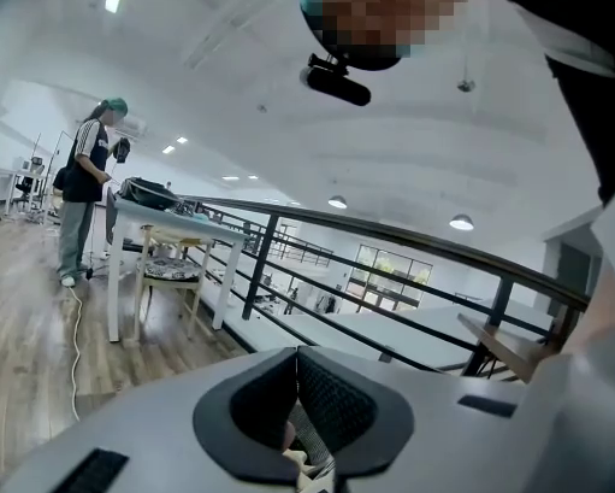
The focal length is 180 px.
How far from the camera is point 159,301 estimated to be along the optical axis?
1173mm

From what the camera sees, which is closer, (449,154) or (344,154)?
(449,154)

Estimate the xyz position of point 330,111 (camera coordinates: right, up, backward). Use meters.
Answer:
(0.479, 2.702, -3.218)

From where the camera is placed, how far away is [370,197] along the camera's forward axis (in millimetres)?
6274

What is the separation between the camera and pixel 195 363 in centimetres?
78.0

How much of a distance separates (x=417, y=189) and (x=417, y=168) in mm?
1003

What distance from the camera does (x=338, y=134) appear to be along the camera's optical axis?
3.860 m

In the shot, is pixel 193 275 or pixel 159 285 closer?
pixel 159 285

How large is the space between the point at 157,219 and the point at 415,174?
5236 mm

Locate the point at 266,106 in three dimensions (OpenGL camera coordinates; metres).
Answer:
(-0.835, 3.032, -3.374)

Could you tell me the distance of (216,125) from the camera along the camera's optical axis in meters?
3.020

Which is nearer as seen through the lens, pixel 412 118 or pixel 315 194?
pixel 412 118

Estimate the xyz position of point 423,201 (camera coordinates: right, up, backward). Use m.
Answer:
(3.635, 1.445, -5.210)

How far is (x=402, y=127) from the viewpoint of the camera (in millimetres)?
3002

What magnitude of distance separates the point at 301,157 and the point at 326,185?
1.763 m

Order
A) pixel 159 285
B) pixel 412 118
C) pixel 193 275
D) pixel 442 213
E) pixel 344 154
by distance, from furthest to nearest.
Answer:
pixel 442 213 → pixel 344 154 → pixel 412 118 → pixel 193 275 → pixel 159 285

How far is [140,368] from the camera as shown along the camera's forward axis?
0.560 m

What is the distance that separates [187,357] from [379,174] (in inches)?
218.40

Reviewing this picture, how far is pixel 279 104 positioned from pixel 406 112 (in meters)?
2.438

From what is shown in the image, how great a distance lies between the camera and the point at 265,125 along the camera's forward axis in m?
3.747

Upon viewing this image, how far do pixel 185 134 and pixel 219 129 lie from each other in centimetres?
68.4

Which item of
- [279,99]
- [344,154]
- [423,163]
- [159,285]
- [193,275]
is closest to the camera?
[159,285]

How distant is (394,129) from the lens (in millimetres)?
3147
